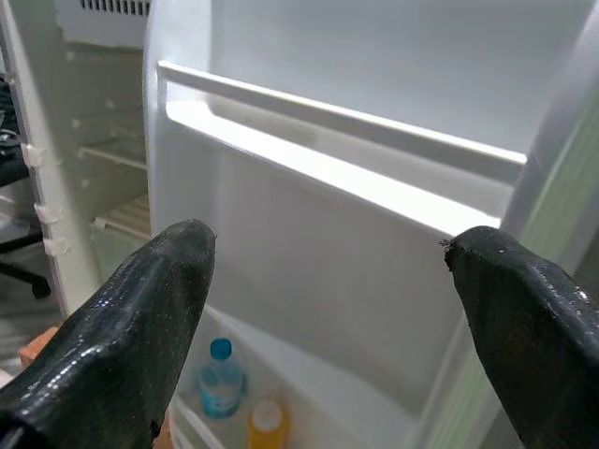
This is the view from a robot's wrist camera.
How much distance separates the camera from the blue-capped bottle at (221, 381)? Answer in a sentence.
Looking through the camera, the blue-capped bottle at (221, 381) is about 52.2 cm away.

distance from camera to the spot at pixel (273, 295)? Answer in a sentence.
The camera sees the spot at pixel (273, 295) at a depth of 43.4 cm.

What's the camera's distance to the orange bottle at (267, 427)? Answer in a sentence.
Relative to the camera, the orange bottle at (267, 427) sits at a depth of 47.8 cm.

